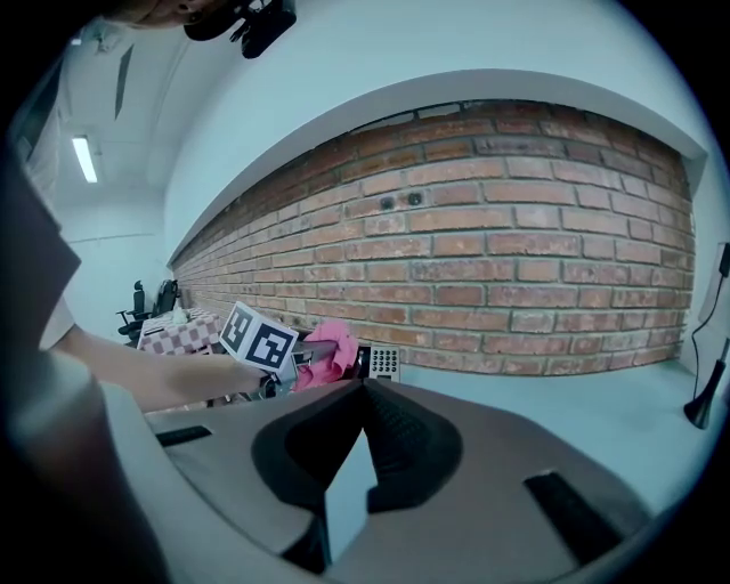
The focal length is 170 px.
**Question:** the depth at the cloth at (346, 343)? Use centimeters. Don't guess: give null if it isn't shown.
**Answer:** 33.4 cm.

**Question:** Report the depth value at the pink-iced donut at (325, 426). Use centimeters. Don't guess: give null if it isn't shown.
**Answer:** null

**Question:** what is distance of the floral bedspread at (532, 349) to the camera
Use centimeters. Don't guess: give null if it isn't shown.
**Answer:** null

